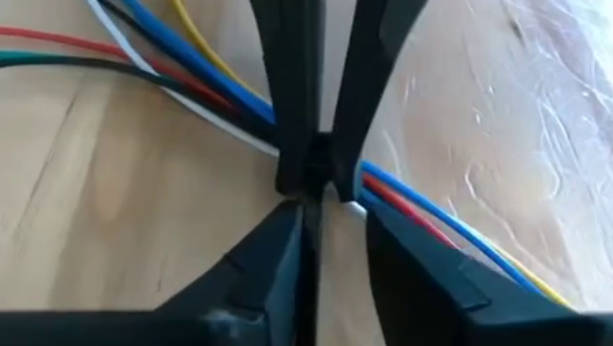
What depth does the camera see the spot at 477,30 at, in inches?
6.8 in

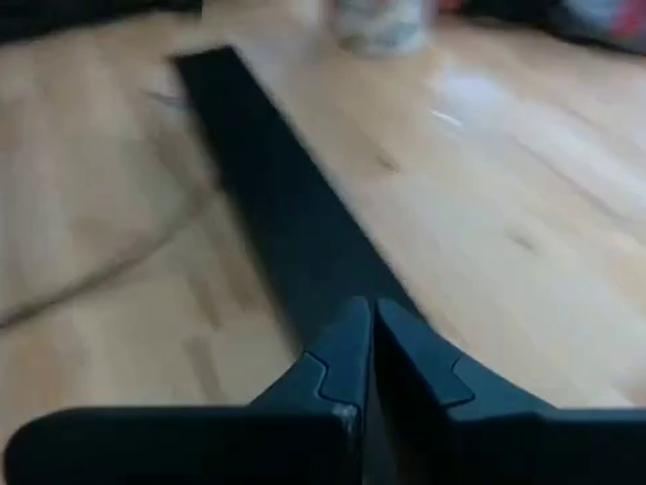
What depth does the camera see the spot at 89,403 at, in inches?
7.9 in

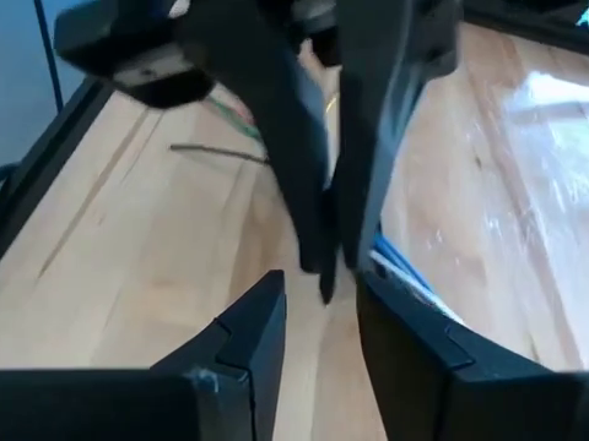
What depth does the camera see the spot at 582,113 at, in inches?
13.7 in

